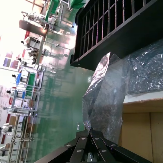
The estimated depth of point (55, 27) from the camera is 6.72 m.
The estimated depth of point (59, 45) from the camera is 5.35 m.
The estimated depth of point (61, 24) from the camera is 5.74 m.
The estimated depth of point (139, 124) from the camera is 0.44 m.
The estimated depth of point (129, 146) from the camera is 0.45 m.
